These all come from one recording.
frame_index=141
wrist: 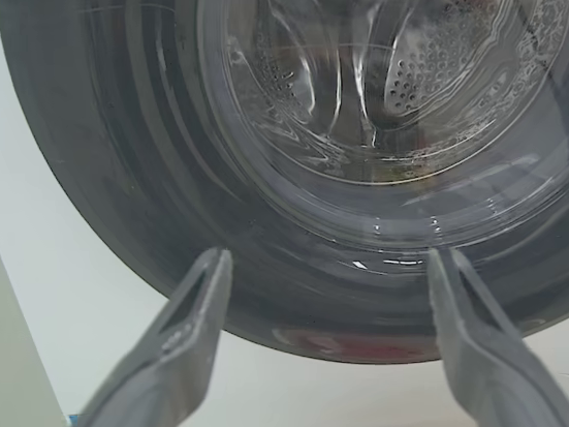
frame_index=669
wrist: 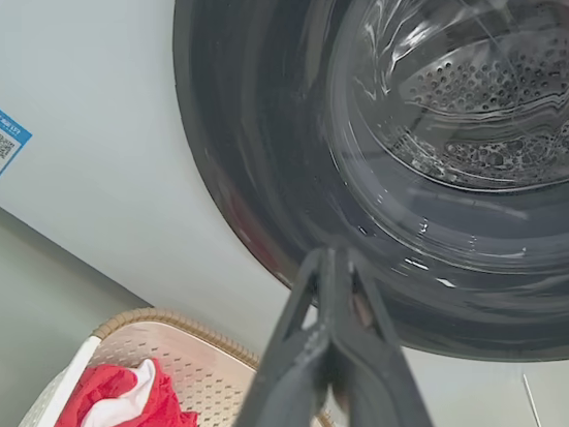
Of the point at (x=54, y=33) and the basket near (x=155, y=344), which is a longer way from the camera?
the basket near (x=155, y=344)
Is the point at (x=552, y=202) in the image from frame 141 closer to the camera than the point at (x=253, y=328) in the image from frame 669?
yes
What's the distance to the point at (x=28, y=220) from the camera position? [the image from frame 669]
53.0 centimeters
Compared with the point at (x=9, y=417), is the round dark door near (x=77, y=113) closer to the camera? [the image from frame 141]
yes
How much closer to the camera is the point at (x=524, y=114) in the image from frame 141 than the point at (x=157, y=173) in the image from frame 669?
6.3 centimeters
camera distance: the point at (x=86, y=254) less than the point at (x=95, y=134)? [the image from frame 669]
no
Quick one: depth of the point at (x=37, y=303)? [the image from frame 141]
41.2 centimeters
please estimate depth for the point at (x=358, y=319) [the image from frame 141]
39.7 centimeters
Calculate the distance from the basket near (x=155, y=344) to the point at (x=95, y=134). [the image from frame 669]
18.7 centimeters
